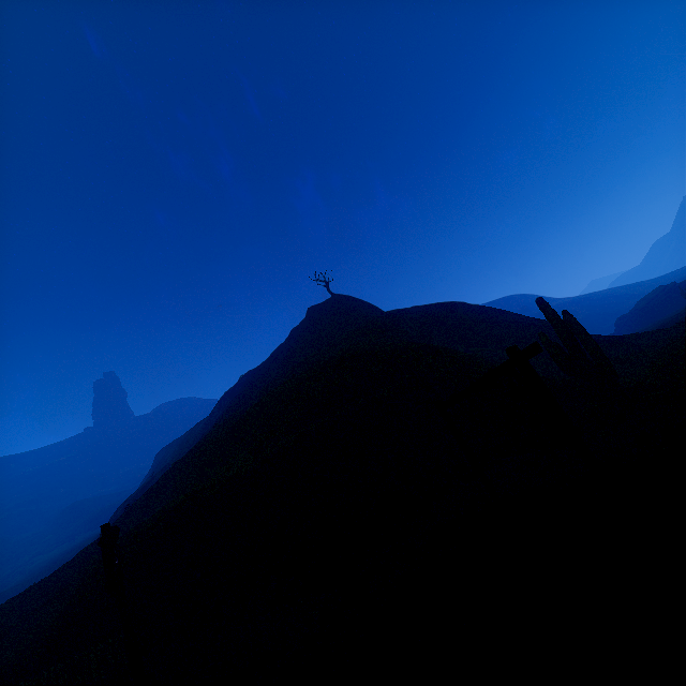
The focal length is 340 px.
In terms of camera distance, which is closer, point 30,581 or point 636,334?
point 636,334

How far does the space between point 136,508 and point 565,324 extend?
27549mm

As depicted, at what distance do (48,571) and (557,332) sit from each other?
3196 inches

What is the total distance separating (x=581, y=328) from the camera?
1180cm

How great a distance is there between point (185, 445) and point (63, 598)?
3573 centimetres

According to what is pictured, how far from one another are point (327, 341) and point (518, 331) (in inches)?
682

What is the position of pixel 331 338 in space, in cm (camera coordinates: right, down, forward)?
(-113, -49, 3456)

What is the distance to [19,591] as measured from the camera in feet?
175

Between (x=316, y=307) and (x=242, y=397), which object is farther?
(x=316, y=307)

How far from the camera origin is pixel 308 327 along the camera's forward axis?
41.0 m

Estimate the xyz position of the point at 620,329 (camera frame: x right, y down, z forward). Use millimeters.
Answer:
(58162, -2812, 72000)

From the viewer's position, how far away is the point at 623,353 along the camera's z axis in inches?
843

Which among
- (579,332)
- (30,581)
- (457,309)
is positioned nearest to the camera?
(579,332)

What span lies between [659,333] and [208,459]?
29.1 metres

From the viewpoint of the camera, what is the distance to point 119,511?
41156mm

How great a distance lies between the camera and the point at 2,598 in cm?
5266

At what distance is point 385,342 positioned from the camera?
19984mm

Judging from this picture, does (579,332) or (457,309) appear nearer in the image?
(579,332)

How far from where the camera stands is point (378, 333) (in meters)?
23.8

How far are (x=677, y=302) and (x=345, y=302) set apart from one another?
65545 mm

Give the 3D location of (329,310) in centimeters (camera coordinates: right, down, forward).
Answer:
(-155, -378, 3966)

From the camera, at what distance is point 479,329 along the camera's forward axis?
3041 centimetres

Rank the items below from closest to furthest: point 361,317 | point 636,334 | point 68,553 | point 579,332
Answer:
point 579,332
point 636,334
point 361,317
point 68,553
